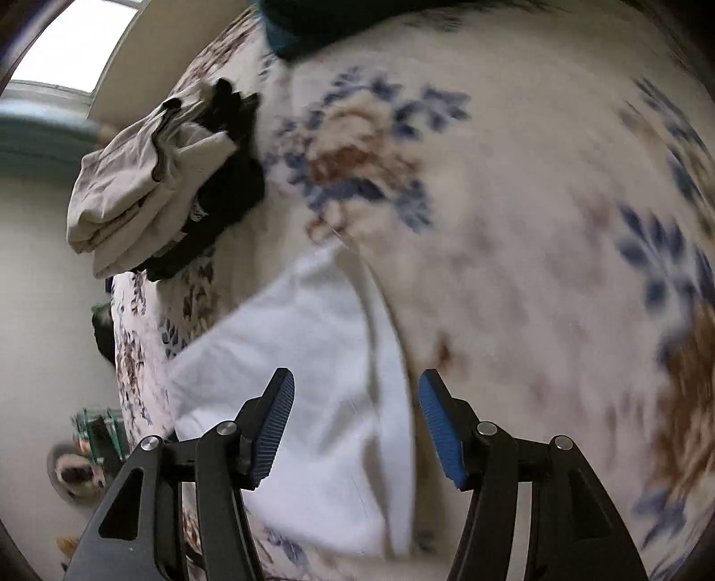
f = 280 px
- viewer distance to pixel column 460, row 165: 8.1 in
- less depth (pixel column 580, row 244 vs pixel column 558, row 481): pixel column 558, row 481
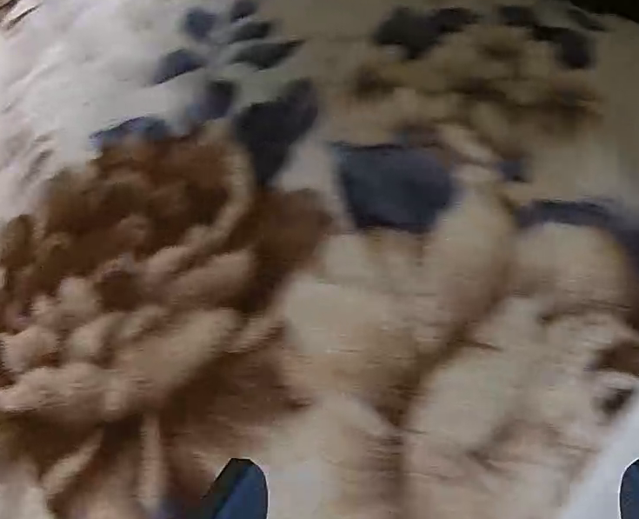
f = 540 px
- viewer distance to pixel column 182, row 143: 7.7 in
